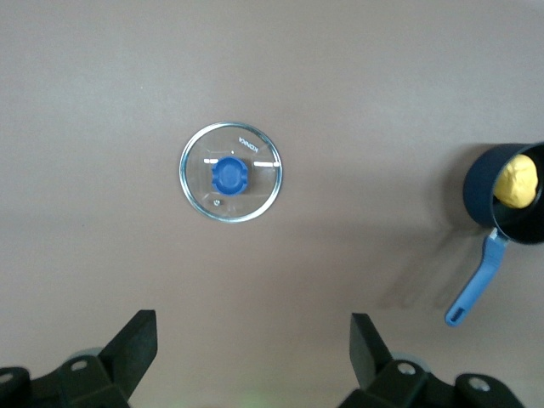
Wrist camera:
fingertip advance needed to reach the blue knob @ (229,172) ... 0.354 metres
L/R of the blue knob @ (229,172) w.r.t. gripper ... left
